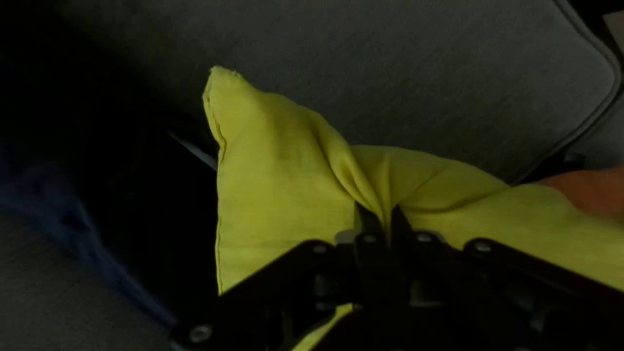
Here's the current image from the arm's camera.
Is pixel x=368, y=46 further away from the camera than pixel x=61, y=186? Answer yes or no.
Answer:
yes
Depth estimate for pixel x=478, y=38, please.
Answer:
39.3 cm
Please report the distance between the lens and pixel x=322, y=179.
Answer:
16.1 cm
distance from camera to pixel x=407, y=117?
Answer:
41.2 cm
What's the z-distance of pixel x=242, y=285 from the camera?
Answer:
10.1 cm
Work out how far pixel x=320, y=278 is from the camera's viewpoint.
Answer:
11.6 cm
